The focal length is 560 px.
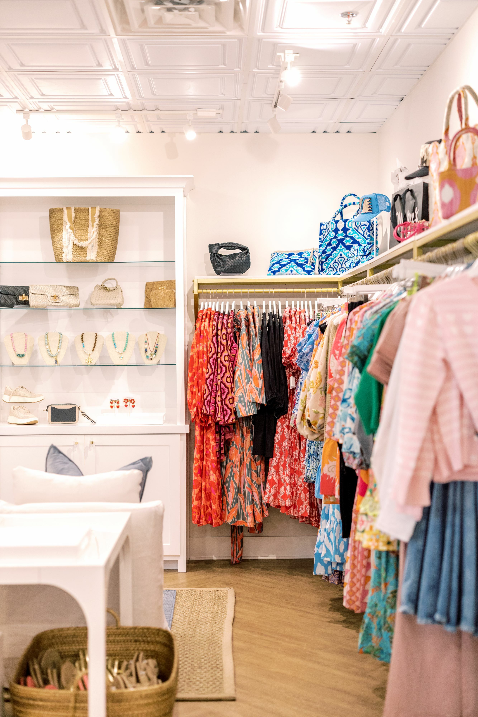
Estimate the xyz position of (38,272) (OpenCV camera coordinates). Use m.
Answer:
(-1.40, -0.60, 3.89)

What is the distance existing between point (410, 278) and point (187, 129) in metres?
2.32

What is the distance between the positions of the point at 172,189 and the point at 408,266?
2.26 m

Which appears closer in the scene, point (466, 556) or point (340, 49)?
point (466, 556)

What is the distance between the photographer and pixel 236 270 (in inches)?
147

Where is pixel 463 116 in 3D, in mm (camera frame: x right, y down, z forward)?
(1008, -1091, 2498)

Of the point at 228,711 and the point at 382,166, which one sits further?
the point at 382,166

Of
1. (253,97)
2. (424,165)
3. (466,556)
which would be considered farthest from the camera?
(253,97)

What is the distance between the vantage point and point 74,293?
376 cm

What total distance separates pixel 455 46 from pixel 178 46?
1.36m

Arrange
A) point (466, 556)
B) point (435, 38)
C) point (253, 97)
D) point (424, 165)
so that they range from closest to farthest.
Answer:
point (466, 556) < point (424, 165) < point (435, 38) < point (253, 97)

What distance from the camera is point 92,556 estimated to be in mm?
1631

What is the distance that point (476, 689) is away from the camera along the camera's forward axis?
5.16 ft

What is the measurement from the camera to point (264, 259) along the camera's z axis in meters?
3.98

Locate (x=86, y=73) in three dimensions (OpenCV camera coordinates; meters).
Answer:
(-0.84, -1.57, 3.05)

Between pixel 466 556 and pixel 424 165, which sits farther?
pixel 424 165

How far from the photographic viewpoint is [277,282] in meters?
3.79

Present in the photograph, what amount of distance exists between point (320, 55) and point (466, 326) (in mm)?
2061

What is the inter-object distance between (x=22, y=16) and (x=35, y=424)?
229 cm

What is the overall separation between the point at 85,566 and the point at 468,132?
179cm

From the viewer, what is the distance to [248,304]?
365cm

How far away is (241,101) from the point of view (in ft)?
11.2

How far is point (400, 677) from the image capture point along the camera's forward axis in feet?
5.19
